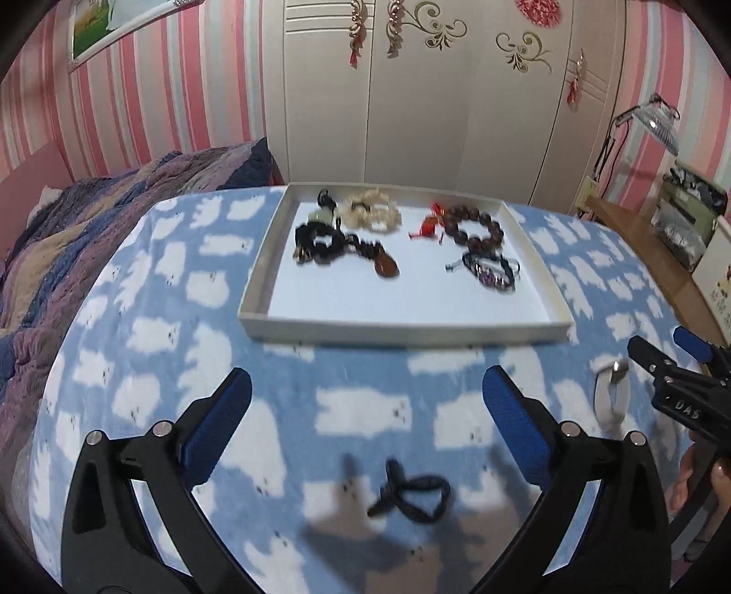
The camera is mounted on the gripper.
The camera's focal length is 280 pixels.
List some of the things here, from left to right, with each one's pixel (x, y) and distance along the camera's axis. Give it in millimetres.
black hair tie: [308, 249], 302 mm
white shallow tray: [344, 301], 282 mm
cream bead bracelet: [373, 210], 371 mm
black hair tie: [390, 497], 161 mm
brown bead bracelet: [451, 217], 371 mm
black braided bracelet: [486, 276], 307 mm

